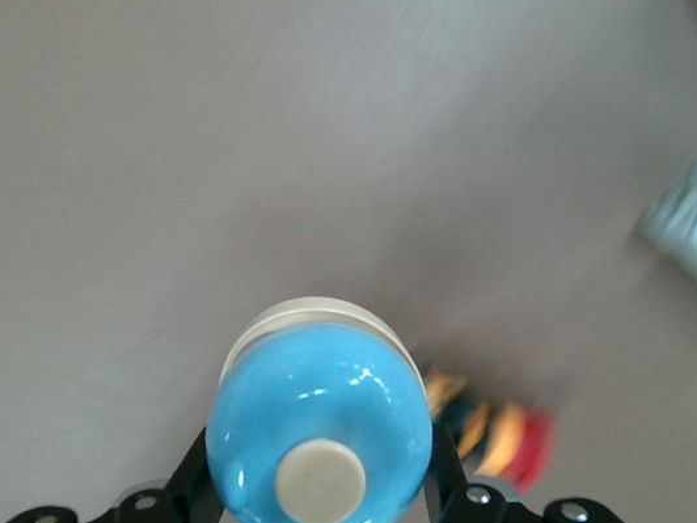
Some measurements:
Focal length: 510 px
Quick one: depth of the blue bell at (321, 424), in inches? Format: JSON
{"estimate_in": 4.9}
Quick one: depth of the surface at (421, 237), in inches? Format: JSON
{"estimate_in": 9.6}
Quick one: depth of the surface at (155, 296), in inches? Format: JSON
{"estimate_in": 10.1}
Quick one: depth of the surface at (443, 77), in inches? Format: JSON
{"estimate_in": 9.0}
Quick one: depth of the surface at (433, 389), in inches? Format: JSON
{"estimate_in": 9.1}
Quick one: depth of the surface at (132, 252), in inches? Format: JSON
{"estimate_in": 9.9}
